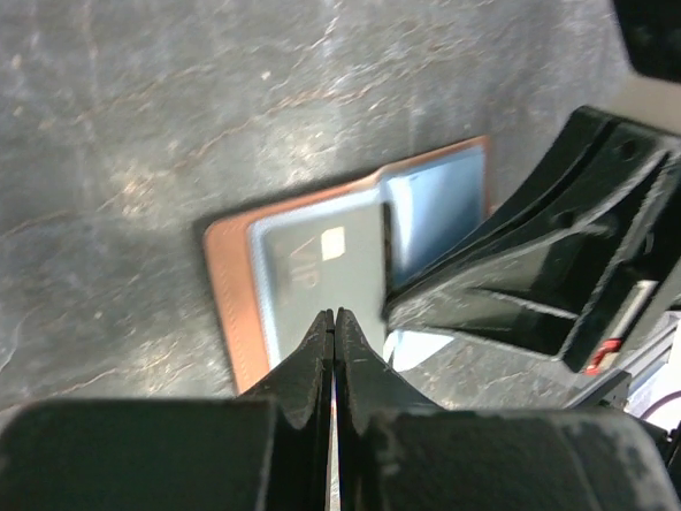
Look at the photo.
**Can you tell if the spot at (323, 29) is more than 7.2 centimetres away from the camera? Return a boolean.**
True

**As seen in the photo, which lies farther from the camera: the spot at (571, 106) or the spot at (407, 175)?**
The spot at (571, 106).

**Camera-to-spot at (142, 109) range? Spell it out.**
Thirteen centimetres.

**Report the point-to-point distance between the spot at (407, 175) and the spot at (559, 211). Spell it out.**
Six centimetres.

**How far does the camera sit from the spot at (559, 211)? Spell it out.**
Eighteen centimetres.

**Find the distance between the spot at (518, 398) and the camera. Spell it out.**
Thirty-five centimetres.

**Where along the depth axis is the spot at (238, 68), counting from the camera? Spell it out.**
Fourteen centimetres.

**Work out how far the spot at (142, 109) is from the spot at (571, 106). Spell it out.**
Twenty-seven centimetres.

